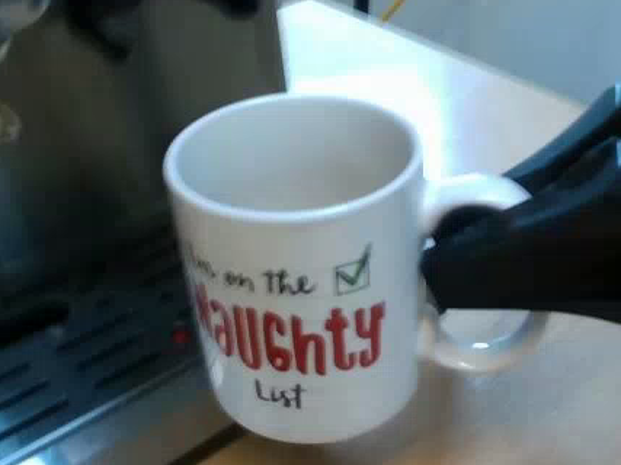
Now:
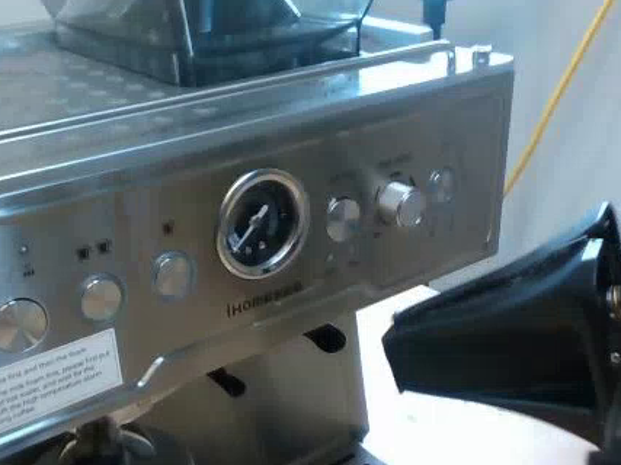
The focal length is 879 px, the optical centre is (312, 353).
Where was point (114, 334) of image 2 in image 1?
out of view
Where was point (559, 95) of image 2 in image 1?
out of view
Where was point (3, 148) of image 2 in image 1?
out of view
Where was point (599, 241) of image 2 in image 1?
moved
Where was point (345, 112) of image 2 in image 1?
out of view
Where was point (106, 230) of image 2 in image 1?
out of view
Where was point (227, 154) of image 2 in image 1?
out of view
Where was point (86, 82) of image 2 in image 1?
out of view
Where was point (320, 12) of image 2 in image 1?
out of view
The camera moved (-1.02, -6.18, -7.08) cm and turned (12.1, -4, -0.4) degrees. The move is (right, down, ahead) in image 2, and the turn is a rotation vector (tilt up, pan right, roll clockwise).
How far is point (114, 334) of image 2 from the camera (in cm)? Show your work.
Same point in image 1: out of view, so can't triangulate
Depth by eye ≈ 32.1 cm
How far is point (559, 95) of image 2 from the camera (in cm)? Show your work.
Same point in image 1: out of view, so can't triangulate
Depth by eye ≈ 144.4 cm
